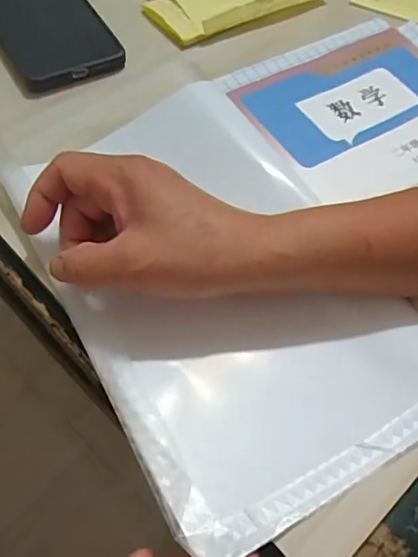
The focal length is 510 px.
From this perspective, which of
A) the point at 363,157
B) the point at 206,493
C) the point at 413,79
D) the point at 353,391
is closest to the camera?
the point at 206,493

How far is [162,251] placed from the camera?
0.236 metres

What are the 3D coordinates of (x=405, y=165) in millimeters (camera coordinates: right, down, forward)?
(135, -76, 352)

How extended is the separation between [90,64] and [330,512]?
13.09 inches

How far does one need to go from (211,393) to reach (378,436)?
0.286 ft

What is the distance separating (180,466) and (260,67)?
30.5cm

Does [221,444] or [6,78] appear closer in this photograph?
[221,444]

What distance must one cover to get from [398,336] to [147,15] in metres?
0.321

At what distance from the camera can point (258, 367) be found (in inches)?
10.55

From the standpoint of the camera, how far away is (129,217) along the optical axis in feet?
0.806

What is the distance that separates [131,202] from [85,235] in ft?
0.156

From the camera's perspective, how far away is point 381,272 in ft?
0.849

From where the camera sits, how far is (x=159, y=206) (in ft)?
0.792

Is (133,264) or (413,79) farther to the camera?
(413,79)

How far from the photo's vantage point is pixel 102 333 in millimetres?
272

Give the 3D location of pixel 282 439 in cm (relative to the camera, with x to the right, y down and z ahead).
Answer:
(3.7, 8.1, 25.0)

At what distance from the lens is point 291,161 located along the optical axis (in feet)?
1.124

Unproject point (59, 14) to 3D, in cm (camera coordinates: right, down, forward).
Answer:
(-11.6, -20.3, 40.4)

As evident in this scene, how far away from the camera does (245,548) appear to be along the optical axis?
219 mm

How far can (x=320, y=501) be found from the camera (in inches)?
9.28

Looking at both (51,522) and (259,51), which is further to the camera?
(51,522)

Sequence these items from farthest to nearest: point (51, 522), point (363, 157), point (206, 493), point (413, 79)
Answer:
point (51, 522) → point (413, 79) → point (363, 157) → point (206, 493)

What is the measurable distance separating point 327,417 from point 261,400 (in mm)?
35
